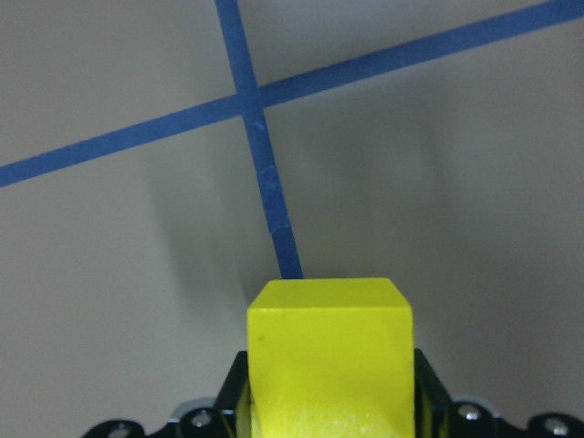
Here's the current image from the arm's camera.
Find the distance between point (190, 143) and the camera. In centimeters, please. No need to be exact. Reply in plain English. Estimated at 20 cm.
Find the distance between point (242, 284) and the camera. In centimeters, please. No need to be exact. Reply in plain English. Estimated at 20 cm.
Find the distance between point (327, 216) and the camera. In centimeters, please. No need to be exact. Reply in plain English. Estimated at 19 cm.
Find the distance between point (304, 100) and the camera. In centimeters, please. No need to be exact. Reply in plain English. Estimated at 19 cm.
Find the distance between point (312, 181) and the camera. In centimeters, please. No need to be exact. Reply in plain English. Estimated at 19 cm.
